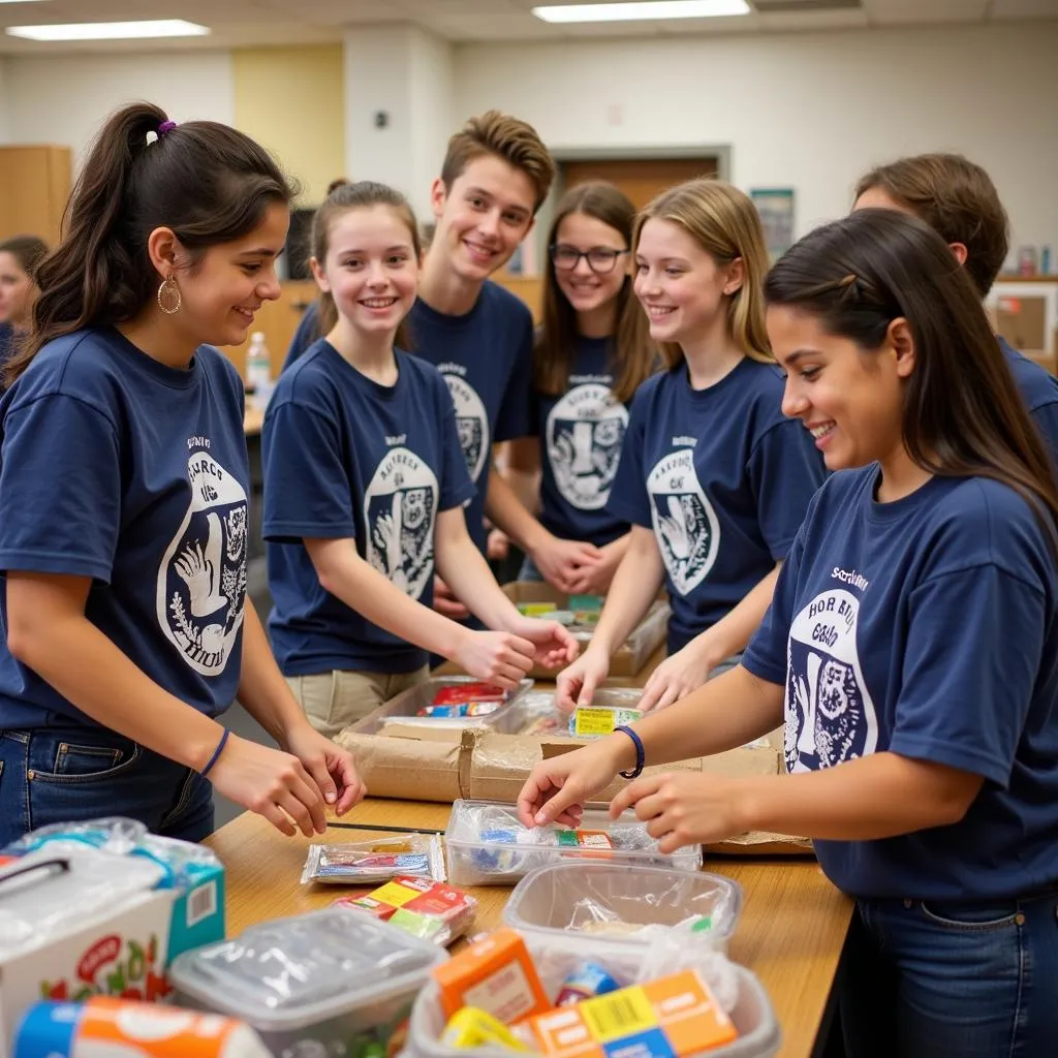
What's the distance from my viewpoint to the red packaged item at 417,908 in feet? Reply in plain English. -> The red packaged item at 417,908 lies at roughly 7.4 ft from the camera.
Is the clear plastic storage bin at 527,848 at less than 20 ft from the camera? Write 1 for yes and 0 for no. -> 1
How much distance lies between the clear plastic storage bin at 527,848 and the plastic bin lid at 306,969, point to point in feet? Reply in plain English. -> The clear plastic storage bin at 527,848 and the plastic bin lid at 306,969 are 1.6 ft apart.
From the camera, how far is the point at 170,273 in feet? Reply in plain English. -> The point at 170,273 appears at a camera distance of 7.9 ft.
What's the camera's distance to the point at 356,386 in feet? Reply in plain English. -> The point at 356,386 has a depth from the camera of 10.1 ft.
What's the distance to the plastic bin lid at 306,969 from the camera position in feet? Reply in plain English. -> Relative to the camera, the plastic bin lid at 306,969 sits at a depth of 6.4 ft.
